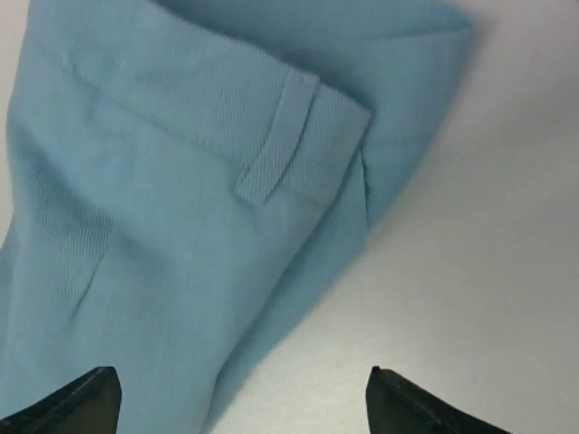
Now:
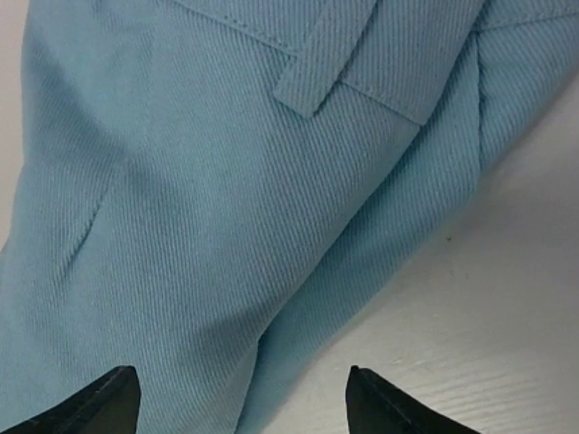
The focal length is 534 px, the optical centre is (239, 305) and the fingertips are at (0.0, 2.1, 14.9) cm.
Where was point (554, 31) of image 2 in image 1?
[408, 146]
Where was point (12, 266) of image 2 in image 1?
[21, 316]
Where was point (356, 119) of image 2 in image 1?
[290, 207]
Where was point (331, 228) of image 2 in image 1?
[274, 279]
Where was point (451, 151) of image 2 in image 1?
[348, 221]
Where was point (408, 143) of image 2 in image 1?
[320, 217]
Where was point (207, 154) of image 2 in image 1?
[182, 229]
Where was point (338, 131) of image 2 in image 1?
[279, 215]
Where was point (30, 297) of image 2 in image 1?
[41, 340]
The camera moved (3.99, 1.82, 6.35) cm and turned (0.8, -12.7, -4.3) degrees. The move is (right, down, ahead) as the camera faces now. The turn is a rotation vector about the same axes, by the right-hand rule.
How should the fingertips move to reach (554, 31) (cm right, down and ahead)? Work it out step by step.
Match in image 1: (408, 146)
Lens distortion: small
Without the rotation = (408, 146) rotated by (-0.8, 12.7, 4.3) degrees = (562, 157)
Shift in y = 157 - 31 = 126 px
Pixels from centre = 157 - 305 = -148 px
Depth = (focal length × move down - pixels from centre × move ahead) / shift = (534 × 1.82 - (-148) × 6.35) / 126 = (971.88 - (-939.8)) / 126 = 1911.68 / 126 = 15.2 cm
Right of the camera ≈ 9.1 cm
Down from the camera ≈ -7.9 cm
From the fingertips = (right, down, depth) - fingertips = (9.1, -7.9, 15.2) - (0.0, 2.1, 14.9) = (9.1, -10.0, 0.3) cm
Would the fingertips close on that exact spot? no
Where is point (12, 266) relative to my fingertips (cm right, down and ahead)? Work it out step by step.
Match in image 1: (21, 316)
Lens distortion: small
Without the rotation = (21, 316) rotated by (-0.8, 12.7, 4.3) degrees = (149, 311)
Shift in x = 149 - 12 = 137 px
Pixels from centre = 149 - 239 = -90 px
Depth = (focal length × move right - pixels from centre × move ahead) / shift = (534 × 3.99 - (-90) × 6.35) / 137 = (2130.66 - (-571.5)) / 137 = 2702.16 / 137 = 19.7 cm
Right of the camera = (x - centre x) × depth / focal length = (12 - 239) × 19.7 / 534 = -8.4 cm
Down from the camera = (y - centre y) × depth / focal length = (266 - 305) × 19.7 / 534 = -1.4 cm
From the fingertips = (right, down, depth) - fingertips = (-8.4, -1.4, 19.7) - (0.0, 2.1, 14.9) = (-8.4, -3.5, 4.8) cm
Would the fingertips close on that exact spot? no
